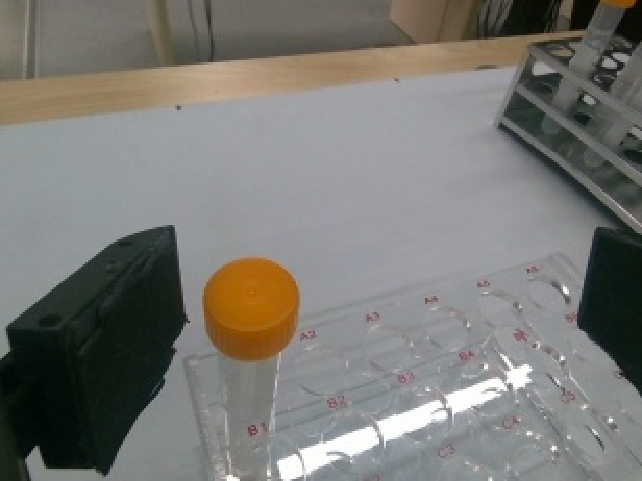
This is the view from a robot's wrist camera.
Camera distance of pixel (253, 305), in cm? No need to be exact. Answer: 10 cm
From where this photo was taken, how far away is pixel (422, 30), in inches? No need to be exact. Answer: 78 in
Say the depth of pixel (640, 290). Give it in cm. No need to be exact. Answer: 8 cm
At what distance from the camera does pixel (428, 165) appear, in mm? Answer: 338 mm
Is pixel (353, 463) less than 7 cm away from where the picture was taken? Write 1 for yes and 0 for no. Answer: 0
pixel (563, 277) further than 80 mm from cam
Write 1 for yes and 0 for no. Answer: 1
